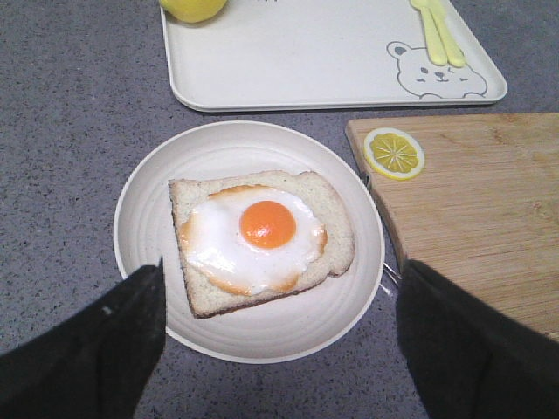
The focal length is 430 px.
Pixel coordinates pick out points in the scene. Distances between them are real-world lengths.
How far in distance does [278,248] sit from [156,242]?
0.294 feet

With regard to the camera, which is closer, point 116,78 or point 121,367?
point 121,367

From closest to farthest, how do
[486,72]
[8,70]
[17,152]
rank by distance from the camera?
[17,152]
[8,70]
[486,72]

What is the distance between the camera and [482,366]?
7.6 cm

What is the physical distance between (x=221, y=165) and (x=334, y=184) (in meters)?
0.096

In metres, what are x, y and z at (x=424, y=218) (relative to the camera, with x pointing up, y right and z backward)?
(-0.024, 0.121, -0.362)

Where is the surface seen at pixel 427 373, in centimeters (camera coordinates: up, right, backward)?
(-4.0, 3.2, -9.4)

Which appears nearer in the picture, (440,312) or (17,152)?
(440,312)

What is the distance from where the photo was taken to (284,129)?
369mm

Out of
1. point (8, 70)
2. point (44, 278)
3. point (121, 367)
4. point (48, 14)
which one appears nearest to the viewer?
point (121, 367)

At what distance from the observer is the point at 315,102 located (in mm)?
420

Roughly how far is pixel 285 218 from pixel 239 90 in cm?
16.5

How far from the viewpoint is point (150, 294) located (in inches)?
3.76

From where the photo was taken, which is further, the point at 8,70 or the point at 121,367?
the point at 8,70

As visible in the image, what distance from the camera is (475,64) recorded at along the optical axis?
0.520 m

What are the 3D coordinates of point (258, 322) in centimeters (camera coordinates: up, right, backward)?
(-9.2, -1.5, -29.8)

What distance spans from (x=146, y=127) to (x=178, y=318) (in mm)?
177

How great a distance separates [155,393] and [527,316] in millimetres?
275

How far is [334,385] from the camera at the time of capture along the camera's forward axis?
11.39 inches

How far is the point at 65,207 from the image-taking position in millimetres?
321

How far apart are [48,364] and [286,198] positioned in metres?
0.270

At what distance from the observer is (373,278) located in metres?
0.312

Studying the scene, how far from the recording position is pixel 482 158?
16.34 inches
